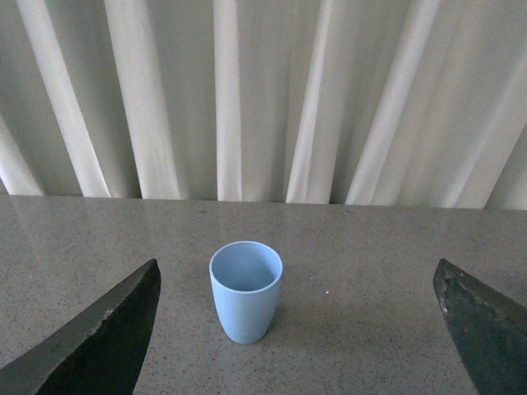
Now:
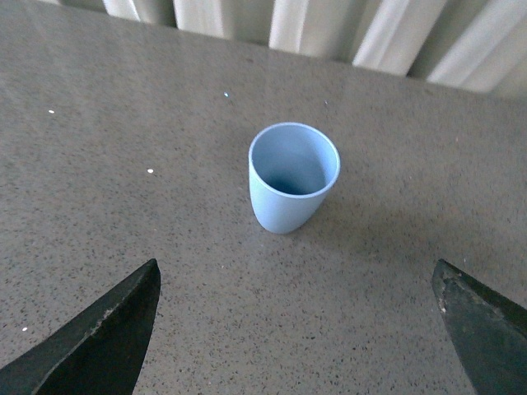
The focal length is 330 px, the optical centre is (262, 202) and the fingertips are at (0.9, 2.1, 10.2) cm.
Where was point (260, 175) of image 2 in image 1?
[221, 283]
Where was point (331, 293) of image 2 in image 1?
[306, 389]
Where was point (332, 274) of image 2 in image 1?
[303, 371]
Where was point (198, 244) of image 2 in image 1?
[174, 369]
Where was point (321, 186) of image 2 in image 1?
[272, 281]
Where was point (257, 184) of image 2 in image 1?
[219, 289]
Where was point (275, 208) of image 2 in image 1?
[238, 308]
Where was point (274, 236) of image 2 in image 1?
[244, 347]
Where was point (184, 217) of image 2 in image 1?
[158, 346]
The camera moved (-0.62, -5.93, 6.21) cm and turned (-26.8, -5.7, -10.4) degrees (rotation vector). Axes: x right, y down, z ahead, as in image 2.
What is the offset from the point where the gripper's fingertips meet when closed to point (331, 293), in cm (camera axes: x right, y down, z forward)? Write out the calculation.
In image 1: (306, 389)
Lens distortion: small
With the camera's turn undone = (306, 389) rotated by (26.8, 5.7, 10.4) degrees = (315, 226)
Disparity in y = 226 - 293 = -67 px
Pixels from centre = 226 - 202 = 24 px
Depth = (focal length * move down - pixels from centre * move ahead) / disparity = (330 * (-5.93) - 24 * 6.21) / (-67) = (-1956.9 - 149.04) / (-67) = -2105.94 / (-67) = 31.4 cm
Right of the camera = (x - centre x) * depth / focal length = (331 - 262) * 31.4 / 330 = 6.6 cm
Down from the camera = (y - centre y) * depth / focal length = (293 - 202) * 31.4 / 330 = 8.7 cm
Offset = (right, down, depth) - fingertips = (6.6, 8.7, 31.4) - (0.9, 2.1, 10.2) = (5.7, 6.6, 21.2) cm
Between the fingers? no
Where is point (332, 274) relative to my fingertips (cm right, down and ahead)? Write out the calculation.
In image 1: (303, 371)
Lens distortion: small
With the camera's turn undone = (303, 371) rotated by (26.8, 5.7, 10.4) degrees = (316, 212)
Disparity in y = 212 - 274 = -62 px
Pixels from centre = 212 - 202 = 10 px
Depth = (focal length * move down - pixels from centre * move ahead) / disparity = (330 * (-5.93) - 10 * 6.21) / (-62) = (-1956.9 - 62.1) / (-62) = -2019 / (-62) = 32.6 cm
Right of the camera = (x - centre x) * depth / focal length = (332 - 262) * 32.6 / 330 = 6.9 cm
Down from the camera = (y - centre y) * depth / focal length = (274 - 202) * 32.6 / 330 = 7.1 cm
Offset = (right, down, depth) - fingertips = (6.9, 7.1, 32.6) - (0.9, 2.1, 10.2) = (6.0, 5.0, 22.4) cm
Between the fingers? no
